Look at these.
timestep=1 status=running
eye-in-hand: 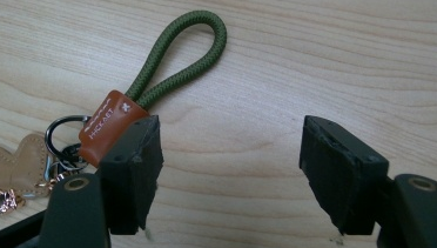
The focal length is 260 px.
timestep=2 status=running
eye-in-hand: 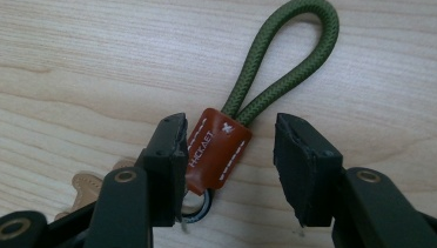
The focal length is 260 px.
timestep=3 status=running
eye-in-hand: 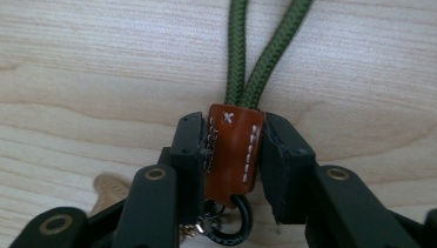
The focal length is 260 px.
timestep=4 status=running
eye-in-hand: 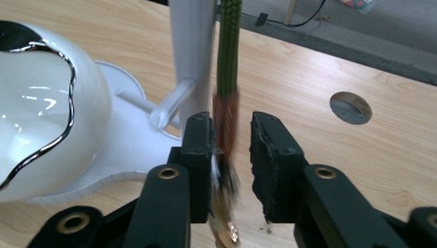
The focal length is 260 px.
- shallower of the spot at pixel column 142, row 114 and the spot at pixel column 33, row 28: spot at pixel column 33, row 28
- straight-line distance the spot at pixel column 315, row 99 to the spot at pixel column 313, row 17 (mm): 1280
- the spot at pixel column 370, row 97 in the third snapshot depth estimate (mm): 106
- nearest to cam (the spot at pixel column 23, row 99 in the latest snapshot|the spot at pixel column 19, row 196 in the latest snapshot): spot at pixel column 19, row 196 in the latest snapshot
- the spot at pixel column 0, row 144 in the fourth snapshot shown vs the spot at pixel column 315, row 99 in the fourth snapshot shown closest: spot at pixel column 0, row 144 in the fourth snapshot shown
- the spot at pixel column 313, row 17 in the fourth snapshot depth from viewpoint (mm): 1394
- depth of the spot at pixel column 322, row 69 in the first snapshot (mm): 146
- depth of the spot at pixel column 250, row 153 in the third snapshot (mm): 83
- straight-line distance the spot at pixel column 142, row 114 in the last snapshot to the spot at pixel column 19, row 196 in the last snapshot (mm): 127
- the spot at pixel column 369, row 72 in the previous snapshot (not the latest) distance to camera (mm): 105
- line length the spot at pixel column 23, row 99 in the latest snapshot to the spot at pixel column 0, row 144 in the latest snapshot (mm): 46
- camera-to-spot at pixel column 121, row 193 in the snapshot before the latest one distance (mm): 103
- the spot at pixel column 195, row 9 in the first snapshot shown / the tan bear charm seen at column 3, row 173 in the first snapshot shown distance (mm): 140
